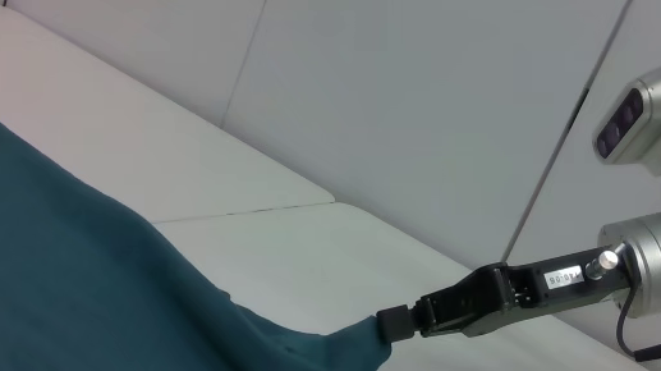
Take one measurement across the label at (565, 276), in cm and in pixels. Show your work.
Physical size ≈ 2.2 cm
Endpoints: (545, 282), (581, 273)
Size in the image = sqrt((581 - 545)^2 + (282 - 273)^2) = 37 px
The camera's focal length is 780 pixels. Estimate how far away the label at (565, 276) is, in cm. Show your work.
Distance = focal length * physical size / size in the image = 780 * 2.2 / 37 = 46.4 cm
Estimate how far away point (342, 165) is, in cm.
89.3
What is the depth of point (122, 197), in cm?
61.4
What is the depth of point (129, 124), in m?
0.810
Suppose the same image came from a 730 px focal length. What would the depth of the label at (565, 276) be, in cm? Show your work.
Distance = focal length * physical size / size in the image = 730 * 2.2 / 37 = 43.4 cm
